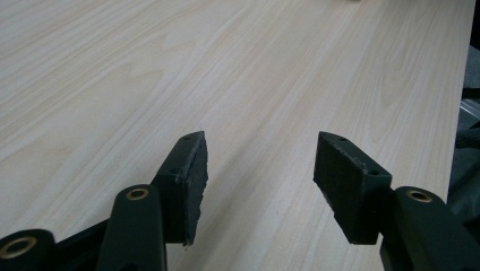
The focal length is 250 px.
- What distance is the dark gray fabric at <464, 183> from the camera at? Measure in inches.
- The distance between the camera and the dark gray fabric at <464, 183> comes out to 11.8 in.
